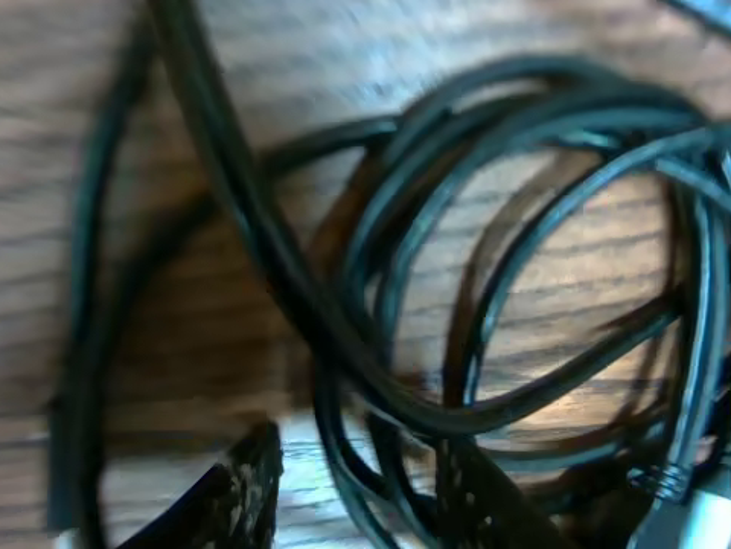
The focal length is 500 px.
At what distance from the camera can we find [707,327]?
0.102 m

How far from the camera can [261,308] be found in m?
0.096

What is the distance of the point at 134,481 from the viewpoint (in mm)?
99

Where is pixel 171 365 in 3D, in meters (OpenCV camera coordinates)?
(-0.037, 0.017, 0.095)

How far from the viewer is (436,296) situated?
4.01 inches

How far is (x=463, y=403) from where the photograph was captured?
0.101 meters

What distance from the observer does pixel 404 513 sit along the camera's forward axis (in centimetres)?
10.1

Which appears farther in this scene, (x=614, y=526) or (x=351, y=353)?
(x=614, y=526)

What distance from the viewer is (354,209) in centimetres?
9.5

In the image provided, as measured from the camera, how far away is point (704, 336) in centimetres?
10.3

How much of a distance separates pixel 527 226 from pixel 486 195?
0.033 ft

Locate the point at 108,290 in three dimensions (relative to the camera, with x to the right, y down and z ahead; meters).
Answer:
(-0.047, 0.003, 0.090)

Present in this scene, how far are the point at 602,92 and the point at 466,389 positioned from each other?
63 millimetres

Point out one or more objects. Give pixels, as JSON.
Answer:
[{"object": "cables", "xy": [230, 174]}]

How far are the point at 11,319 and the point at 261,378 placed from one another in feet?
0.152
